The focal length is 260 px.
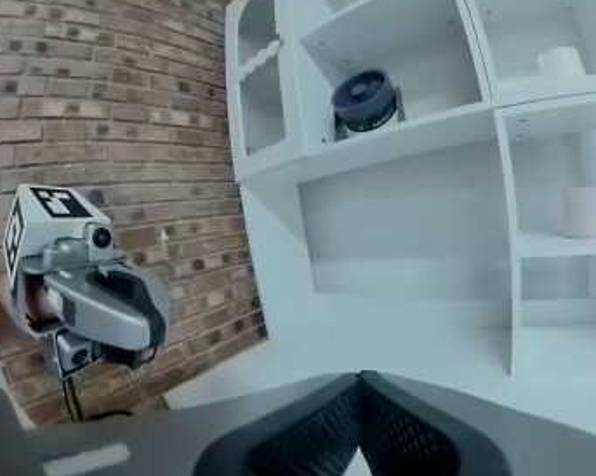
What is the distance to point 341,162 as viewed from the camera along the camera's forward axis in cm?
71.9

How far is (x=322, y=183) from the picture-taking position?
37.65 inches

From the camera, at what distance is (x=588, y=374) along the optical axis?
0.251 m

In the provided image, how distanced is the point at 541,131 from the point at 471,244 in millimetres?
364

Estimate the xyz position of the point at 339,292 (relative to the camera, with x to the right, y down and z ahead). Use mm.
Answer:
(155, 209, 978)

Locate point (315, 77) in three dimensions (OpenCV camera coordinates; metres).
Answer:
(0.030, -0.431, 0.652)

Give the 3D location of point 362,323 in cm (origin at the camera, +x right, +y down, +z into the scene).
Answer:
(20.6, 28.8, 82.5)

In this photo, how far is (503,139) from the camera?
335mm

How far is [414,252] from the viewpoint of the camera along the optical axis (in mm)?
763

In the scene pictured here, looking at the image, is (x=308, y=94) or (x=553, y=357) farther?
(x=308, y=94)

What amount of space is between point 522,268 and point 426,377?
42.0cm

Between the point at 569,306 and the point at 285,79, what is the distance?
3.004 ft

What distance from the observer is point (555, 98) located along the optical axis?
26.3 centimetres

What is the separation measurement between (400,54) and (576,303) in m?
0.844

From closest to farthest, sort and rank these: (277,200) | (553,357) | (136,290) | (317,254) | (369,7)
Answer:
(136,290)
(553,357)
(369,7)
(277,200)
(317,254)

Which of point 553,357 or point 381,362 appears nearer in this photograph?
point 553,357

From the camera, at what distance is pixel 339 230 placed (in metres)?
0.936

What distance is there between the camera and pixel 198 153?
34.42 inches

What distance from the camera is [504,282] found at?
0.587 metres

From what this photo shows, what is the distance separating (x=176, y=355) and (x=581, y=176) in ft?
4.096

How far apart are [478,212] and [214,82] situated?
100.8cm

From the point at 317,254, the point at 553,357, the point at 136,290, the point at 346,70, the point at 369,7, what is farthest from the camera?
the point at 317,254
